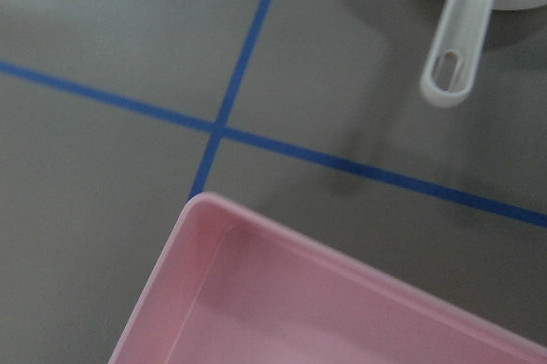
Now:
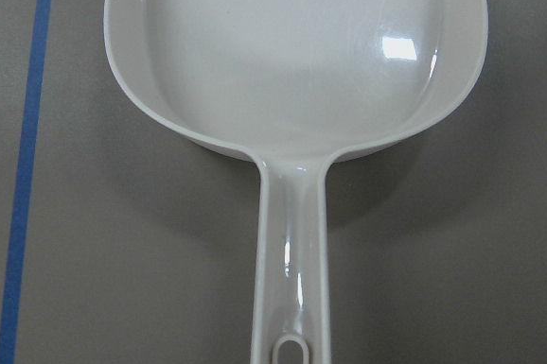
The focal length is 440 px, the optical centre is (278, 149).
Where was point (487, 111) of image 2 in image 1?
out of view
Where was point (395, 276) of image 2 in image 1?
[502, 89]
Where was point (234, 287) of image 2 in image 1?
[392, 65]
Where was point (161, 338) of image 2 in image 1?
[338, 80]
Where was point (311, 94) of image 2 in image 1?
out of view
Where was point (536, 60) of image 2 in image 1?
out of view
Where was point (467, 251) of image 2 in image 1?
out of view
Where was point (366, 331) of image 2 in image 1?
[472, 114]
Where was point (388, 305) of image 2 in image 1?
[491, 104]
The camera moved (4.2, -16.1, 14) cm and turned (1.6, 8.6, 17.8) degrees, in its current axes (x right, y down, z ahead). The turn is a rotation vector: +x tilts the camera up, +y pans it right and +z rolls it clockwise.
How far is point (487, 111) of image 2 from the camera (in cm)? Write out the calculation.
Same point in image 1: out of view, so can't triangulate
Depth by eye ≈ 28.2 cm
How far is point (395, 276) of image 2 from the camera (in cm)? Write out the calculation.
Same point in image 1: (502, 89)
Lens distortion: small
With the camera's turn undone = (502, 89) rotated by (-1.6, -8.6, -17.8) degrees = (400, 53)
Shift in y = 53 - 276 = -223 px
Pixels from centre = 53 - 149 = -96 px
Depth = (focal length · move down - pixels from centre · move ahead) / shift = (440 · (-16.1) - (-96) · 14) / (-223) = (-7084 - (-1344)) / (-223) = -5740 / (-223) = 25.7 cm
